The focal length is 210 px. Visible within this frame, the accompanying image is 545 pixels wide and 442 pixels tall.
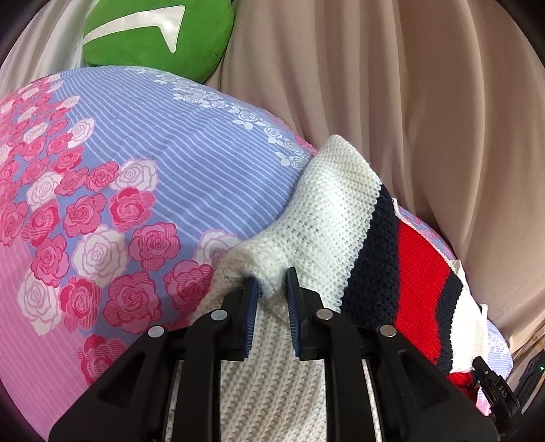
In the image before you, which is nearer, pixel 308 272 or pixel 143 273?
pixel 143 273

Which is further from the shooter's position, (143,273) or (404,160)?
(404,160)

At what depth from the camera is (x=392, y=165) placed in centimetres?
30.1

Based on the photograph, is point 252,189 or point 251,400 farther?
point 252,189

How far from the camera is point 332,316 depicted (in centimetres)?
7.5

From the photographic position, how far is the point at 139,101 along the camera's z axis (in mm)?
166

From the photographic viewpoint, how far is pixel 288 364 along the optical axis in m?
0.09

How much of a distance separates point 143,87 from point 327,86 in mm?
263

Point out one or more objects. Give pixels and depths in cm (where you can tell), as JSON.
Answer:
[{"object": "beige draped cloth", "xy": [408, 85], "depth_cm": 20.2}, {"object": "small knitted sweater", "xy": [340, 211], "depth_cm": 14.8}, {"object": "green cushion", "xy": [153, 30]}, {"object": "rose-print bedsheet", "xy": [136, 153], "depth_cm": 13.3}]

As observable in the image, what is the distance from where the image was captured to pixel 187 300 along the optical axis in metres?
0.10

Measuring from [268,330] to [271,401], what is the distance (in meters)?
0.04

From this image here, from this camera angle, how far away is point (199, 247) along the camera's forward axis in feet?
0.38

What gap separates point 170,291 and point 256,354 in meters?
0.06

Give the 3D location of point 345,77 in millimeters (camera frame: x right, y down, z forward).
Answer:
(109, -216, 246)

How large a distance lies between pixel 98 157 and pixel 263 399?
0.20 meters

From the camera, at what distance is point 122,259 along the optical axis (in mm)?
93

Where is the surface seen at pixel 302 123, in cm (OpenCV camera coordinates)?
(5.1, -16.9, 33.0)

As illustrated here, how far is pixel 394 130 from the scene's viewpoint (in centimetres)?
26.0
